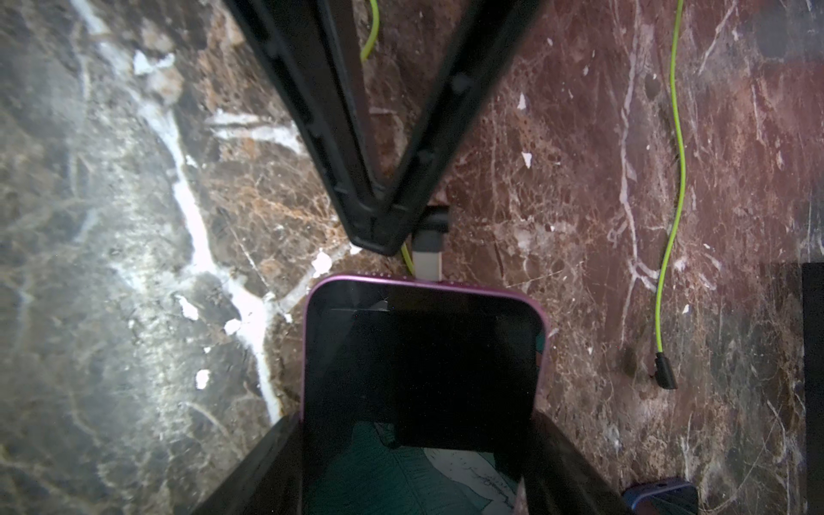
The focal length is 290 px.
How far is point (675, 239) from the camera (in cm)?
20.1
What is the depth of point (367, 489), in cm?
9.2
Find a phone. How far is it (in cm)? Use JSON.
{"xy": [422, 371], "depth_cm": 8.6}
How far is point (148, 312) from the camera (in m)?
0.10
